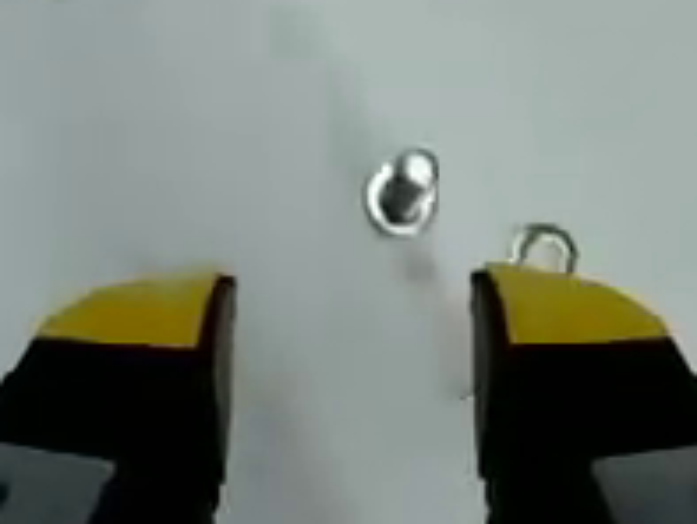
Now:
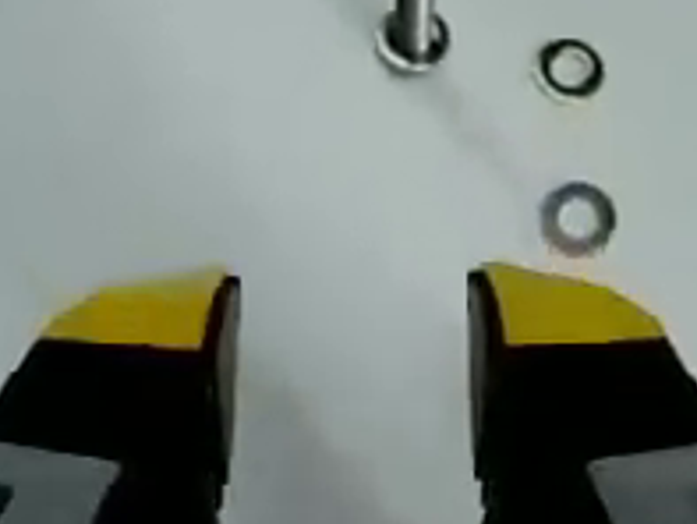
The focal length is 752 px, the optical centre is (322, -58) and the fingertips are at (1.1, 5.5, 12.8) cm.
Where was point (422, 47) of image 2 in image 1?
[412, 179]
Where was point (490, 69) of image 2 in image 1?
[463, 248]
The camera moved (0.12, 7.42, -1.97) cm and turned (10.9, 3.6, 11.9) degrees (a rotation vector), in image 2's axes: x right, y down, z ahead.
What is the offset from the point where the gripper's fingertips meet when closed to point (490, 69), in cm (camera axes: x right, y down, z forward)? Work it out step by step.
In image 1: (463, 248)
Lens distortion: noticeable, but triangulation still works here
With the camera's turn undone = (463, 248) rotated by (-10.9, -3.6, -11.9) degrees = (507, 389)
Shift in y = 389 - 69 = 320 px
Pixels from centre = 389 - (-58) = 447 px
Depth = (focal length × move down - pixels from centre × move ahead) / shift = (752 × 7.42 - 447 × (-1.97)) / 320 = (5579.84 - (-880.59)) / 320 = 6460.43 / 320 = 20.2 cm
Right of the camera = (x - centre x) × depth / focal length = (490 - 322) × 20.2 / 752 = 4.5 cm
Down from the camera = (y - centre y) × depth / focal length = (69 - (-58)) × 20.2 / 752 = 3.4 cm
Offset = (right, down, depth) - fingertips = (4.5, 3.4, 20.2) - (1.1, 5.5, 12.8) = (3.4, -2.1, 7.4) cm
If I closed now, would that point be between the fingertips? no
